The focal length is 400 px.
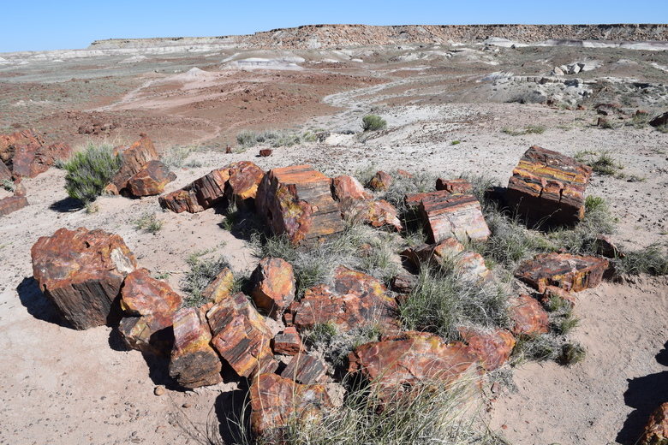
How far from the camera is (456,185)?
6.22m

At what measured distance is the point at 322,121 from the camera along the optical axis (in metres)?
19.6

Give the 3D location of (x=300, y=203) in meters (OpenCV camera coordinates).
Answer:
(-0.40, -0.23, 4.75)

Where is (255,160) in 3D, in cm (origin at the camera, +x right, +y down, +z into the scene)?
(-188, -149, 960)

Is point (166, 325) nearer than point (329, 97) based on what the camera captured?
Yes

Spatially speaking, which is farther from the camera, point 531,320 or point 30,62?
point 30,62

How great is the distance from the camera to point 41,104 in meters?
23.8

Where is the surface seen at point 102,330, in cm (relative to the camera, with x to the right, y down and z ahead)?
(-235, 110, 405)

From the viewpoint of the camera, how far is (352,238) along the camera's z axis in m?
5.05

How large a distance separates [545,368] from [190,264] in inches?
159

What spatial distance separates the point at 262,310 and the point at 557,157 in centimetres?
515

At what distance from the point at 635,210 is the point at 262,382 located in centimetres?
631

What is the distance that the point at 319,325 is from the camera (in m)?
3.79

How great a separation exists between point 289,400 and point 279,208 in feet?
7.98

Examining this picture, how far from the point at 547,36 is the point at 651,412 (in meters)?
93.5

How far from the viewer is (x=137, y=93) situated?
29172mm

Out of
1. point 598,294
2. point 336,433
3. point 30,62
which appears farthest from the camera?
point 30,62

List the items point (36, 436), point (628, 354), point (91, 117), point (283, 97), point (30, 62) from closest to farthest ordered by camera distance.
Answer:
point (36, 436), point (628, 354), point (91, 117), point (283, 97), point (30, 62)

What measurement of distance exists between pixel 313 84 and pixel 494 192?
92.6ft

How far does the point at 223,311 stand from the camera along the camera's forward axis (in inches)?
143

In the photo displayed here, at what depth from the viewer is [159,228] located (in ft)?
19.1

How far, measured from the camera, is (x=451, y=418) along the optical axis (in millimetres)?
2742

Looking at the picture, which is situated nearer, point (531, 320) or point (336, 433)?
point (336, 433)
